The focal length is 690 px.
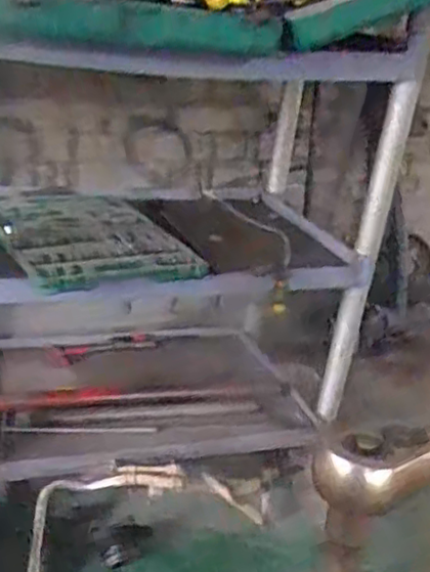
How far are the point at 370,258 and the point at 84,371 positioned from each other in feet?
2.150

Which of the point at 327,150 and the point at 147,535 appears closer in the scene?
the point at 147,535

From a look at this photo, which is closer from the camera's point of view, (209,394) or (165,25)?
(165,25)

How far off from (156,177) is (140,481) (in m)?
0.692

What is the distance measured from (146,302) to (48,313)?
224 mm

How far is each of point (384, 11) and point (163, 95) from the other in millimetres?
513

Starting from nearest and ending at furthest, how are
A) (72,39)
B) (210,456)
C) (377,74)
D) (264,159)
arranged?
(72,39)
(377,74)
(210,456)
(264,159)

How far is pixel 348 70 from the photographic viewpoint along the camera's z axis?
1080 mm

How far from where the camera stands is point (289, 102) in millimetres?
1374

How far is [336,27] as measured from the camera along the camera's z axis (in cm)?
99.3

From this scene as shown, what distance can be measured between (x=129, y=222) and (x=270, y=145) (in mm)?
544

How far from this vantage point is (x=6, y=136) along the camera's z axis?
1358 mm

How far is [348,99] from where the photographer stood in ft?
4.962

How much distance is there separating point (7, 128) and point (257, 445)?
2.522 ft

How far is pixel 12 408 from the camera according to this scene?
1.174m

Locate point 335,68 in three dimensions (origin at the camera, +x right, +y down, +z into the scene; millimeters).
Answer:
(180, -326, 1095)

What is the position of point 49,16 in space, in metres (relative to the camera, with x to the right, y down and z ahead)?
(-0.194, -0.313, 0.830)

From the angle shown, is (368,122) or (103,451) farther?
(368,122)

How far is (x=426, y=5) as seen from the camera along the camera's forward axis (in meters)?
1.026

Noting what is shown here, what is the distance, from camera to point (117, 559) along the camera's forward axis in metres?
1.067

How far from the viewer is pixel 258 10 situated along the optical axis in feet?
3.102

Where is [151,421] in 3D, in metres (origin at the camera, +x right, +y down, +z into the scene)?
(-0.115, 0.244, 1.222)

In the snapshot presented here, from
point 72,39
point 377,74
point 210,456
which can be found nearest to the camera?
point 72,39
